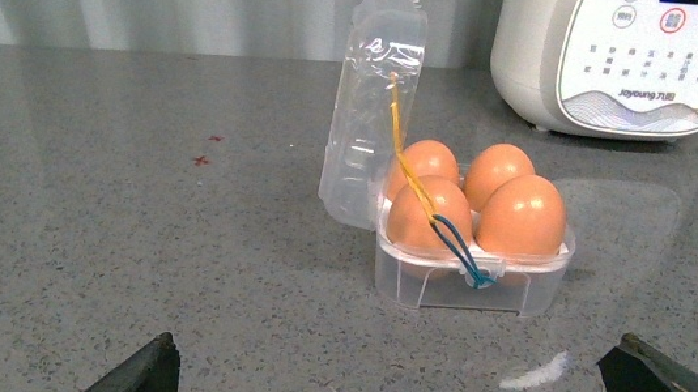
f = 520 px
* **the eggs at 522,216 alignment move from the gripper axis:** 7.5 cm to the right and 4.2 cm down
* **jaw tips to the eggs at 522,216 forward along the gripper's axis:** 14.0 cm
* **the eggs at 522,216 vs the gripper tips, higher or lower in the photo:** higher
